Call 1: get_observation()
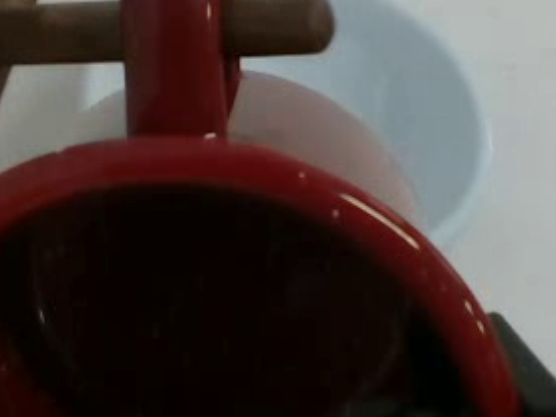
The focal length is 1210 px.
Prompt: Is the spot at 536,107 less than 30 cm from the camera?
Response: No

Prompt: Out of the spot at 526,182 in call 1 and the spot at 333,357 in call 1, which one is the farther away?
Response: The spot at 526,182 in call 1

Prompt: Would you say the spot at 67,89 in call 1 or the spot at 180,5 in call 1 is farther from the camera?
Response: The spot at 67,89 in call 1

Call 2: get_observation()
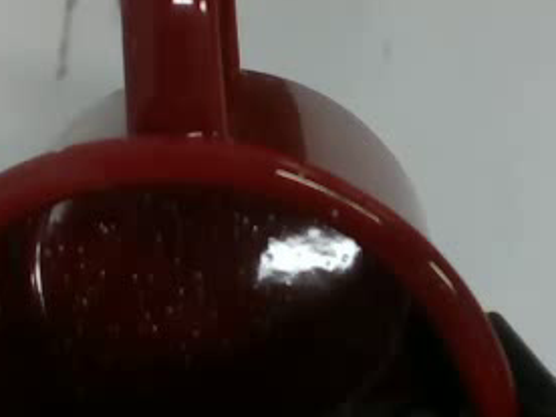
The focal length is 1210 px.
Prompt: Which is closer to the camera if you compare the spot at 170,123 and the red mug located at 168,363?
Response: The spot at 170,123

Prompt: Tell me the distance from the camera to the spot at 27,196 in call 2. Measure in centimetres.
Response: Approx. 15.0 cm

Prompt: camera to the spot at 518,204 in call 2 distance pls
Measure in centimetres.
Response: Approx. 33.1 cm

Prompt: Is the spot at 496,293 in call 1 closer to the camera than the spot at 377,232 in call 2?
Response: No

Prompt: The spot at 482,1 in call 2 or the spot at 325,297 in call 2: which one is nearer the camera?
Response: The spot at 325,297 in call 2

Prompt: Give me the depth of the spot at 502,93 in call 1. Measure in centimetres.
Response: Approx. 58.9 cm

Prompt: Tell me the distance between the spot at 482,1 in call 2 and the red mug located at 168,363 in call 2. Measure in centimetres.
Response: Approx. 17.1 cm

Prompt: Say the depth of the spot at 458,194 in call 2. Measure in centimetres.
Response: Approx. 33.3 cm

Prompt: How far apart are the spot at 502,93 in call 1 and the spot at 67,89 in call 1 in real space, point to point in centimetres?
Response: Approx. 20.8 cm

